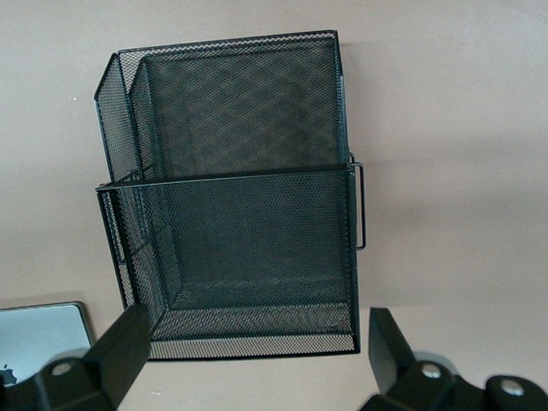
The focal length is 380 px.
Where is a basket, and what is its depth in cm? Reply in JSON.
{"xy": [228, 200], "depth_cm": 51.2}
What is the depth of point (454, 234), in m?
0.514
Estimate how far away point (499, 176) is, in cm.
49.2
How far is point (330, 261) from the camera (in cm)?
52.3
